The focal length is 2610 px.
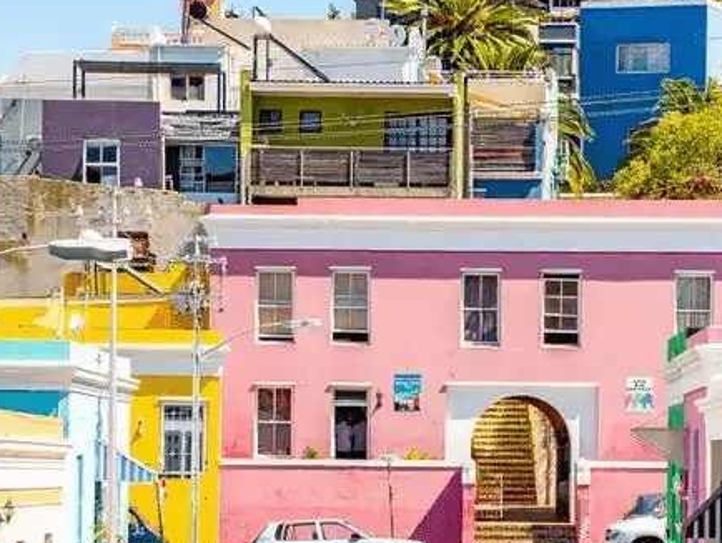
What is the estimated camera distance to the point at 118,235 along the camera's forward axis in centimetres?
6255

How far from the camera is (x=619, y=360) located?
56419mm

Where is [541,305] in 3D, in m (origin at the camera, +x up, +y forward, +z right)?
(-0.74, 56.58, 3.92)

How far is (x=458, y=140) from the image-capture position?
232 feet

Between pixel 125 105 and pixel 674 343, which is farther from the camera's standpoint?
pixel 125 105

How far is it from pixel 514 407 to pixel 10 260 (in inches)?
497

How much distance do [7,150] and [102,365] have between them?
3519 cm

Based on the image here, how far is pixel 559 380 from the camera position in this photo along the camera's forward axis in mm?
56592

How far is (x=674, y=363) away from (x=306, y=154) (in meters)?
31.6

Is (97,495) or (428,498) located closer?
(97,495)

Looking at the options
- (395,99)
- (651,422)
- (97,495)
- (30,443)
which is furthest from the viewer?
(395,99)

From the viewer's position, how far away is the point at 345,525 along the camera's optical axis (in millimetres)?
51930

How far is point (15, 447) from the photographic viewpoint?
3210 centimetres

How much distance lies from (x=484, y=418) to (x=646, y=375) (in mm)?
7265

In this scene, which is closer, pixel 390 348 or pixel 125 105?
pixel 390 348

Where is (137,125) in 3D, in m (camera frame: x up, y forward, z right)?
(4.10, 73.47, -6.30)

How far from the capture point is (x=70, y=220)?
63.0 m

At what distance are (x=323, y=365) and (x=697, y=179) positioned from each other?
20347mm

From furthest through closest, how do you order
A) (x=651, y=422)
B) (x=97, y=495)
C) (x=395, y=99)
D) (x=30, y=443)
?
(x=395, y=99) > (x=651, y=422) > (x=97, y=495) > (x=30, y=443)

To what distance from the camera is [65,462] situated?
1444 inches

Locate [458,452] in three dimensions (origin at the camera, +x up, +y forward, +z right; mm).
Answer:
(-3921, 56587, 2114)

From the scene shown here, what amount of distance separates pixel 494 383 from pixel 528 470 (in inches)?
209

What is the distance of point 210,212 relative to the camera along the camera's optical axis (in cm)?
5607
